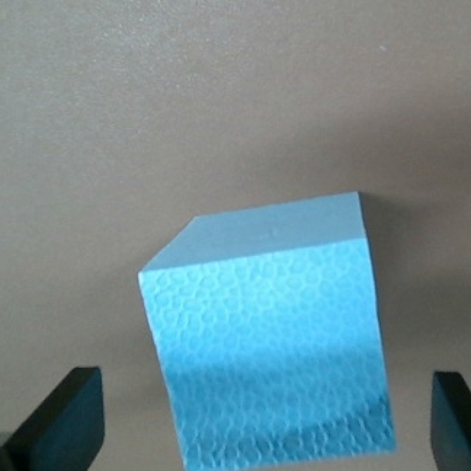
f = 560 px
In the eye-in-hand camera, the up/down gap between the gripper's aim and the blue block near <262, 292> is 34mm up.
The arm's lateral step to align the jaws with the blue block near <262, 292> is 1mm left.
